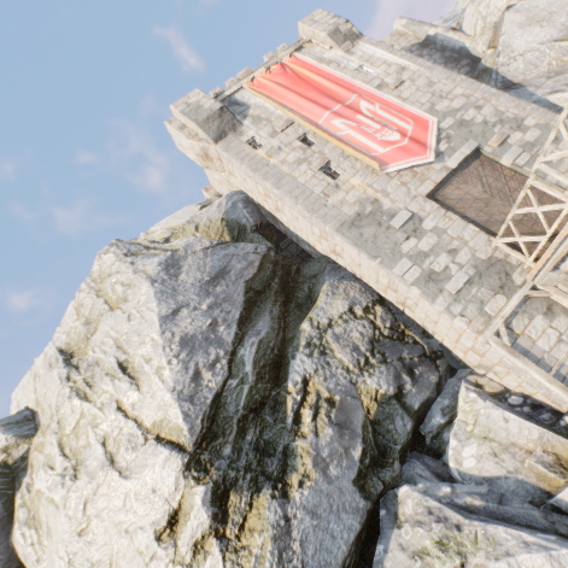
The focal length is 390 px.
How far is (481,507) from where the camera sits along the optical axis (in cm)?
802

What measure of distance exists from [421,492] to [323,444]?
7.87 ft

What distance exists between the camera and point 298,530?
829cm

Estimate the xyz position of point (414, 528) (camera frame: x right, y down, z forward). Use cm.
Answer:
(276, 509, 820)

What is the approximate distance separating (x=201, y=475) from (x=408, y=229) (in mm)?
8794

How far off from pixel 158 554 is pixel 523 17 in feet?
78.9

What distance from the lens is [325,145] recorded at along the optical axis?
1425cm

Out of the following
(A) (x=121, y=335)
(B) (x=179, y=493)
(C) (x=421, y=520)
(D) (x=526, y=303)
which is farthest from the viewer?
(A) (x=121, y=335)

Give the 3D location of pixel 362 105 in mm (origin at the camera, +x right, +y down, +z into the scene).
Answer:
(3148, -7143, 14779)

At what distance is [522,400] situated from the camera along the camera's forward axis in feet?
33.3

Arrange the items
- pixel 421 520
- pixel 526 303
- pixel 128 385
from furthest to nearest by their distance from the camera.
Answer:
pixel 128 385 > pixel 526 303 > pixel 421 520

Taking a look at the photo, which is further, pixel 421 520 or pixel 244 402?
pixel 244 402

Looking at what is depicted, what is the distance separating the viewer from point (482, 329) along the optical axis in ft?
32.9

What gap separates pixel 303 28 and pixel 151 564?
20.5 m

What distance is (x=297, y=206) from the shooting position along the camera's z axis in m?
13.2

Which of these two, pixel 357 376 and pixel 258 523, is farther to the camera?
pixel 357 376

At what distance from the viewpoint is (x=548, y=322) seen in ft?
32.2

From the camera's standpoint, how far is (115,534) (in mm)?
9816

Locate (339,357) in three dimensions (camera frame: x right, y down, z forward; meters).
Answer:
(1.66, 2.10, 11.32)

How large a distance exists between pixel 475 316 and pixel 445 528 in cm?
510

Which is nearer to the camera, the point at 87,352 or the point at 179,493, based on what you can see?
the point at 179,493

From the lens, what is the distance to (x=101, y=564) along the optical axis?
9761 millimetres

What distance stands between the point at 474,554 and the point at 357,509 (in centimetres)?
248
